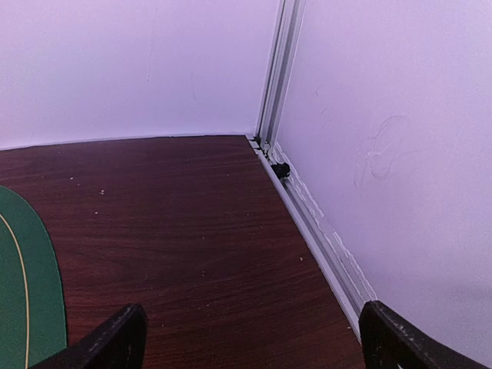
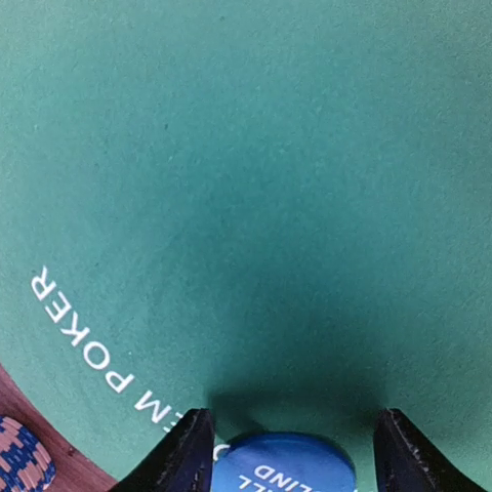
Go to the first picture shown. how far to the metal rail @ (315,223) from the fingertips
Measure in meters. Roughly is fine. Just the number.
0.26

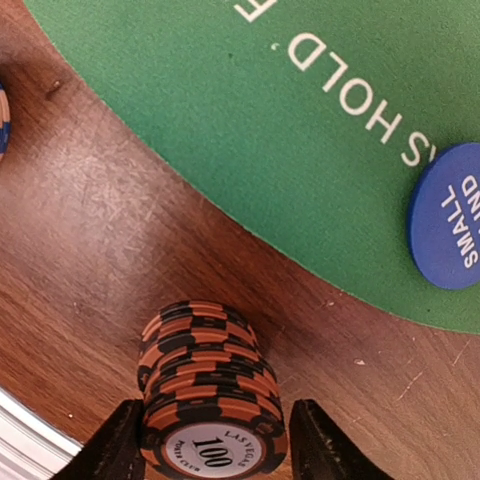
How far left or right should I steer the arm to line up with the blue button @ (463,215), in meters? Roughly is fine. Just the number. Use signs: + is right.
0.08

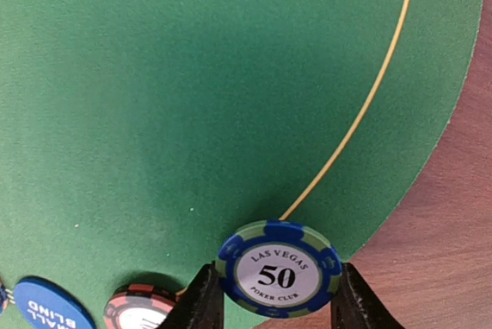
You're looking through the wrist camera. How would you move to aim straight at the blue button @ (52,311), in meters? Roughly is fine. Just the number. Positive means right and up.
(-0.11, -0.03)

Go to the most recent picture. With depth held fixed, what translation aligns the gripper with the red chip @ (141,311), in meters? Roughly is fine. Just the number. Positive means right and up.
(-0.05, -0.02)

